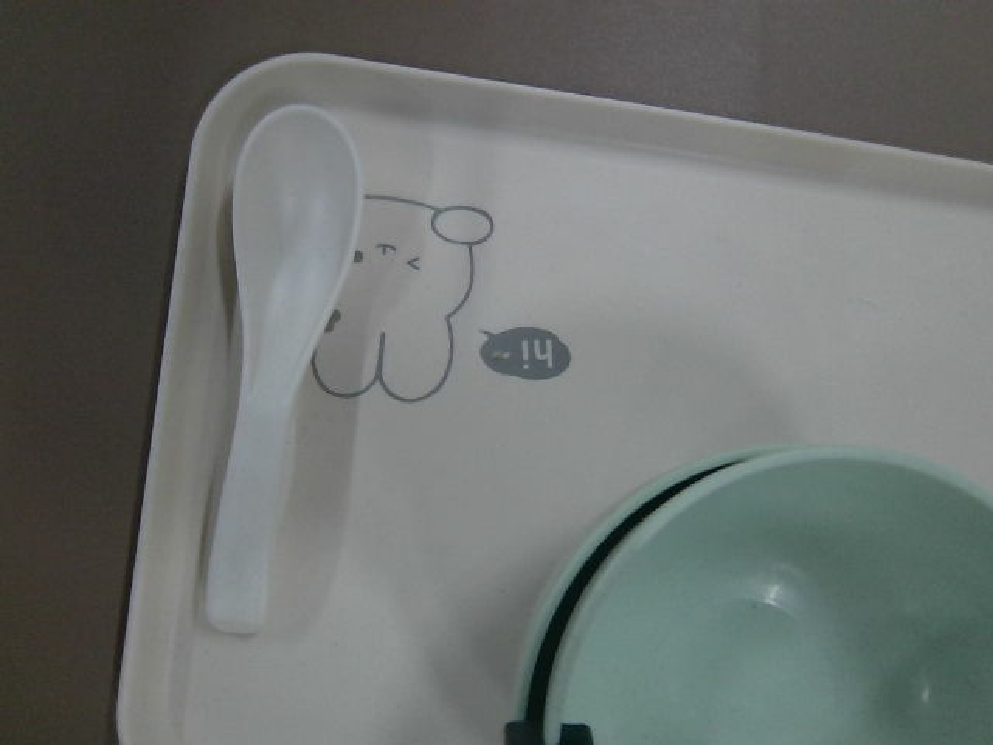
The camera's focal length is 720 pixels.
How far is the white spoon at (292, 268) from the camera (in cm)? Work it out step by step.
True size ≈ 11.7 cm
Endpoints: (275, 529), (303, 106)
Size in the image = √((303 - 275)² + (529 - 106)²) = 424 px
Depth = focal length × true size / size in the image = 720 × 11.7 / 424 = 19.9 cm
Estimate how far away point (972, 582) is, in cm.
18.6
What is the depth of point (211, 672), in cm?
20.6
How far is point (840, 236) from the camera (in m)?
0.243
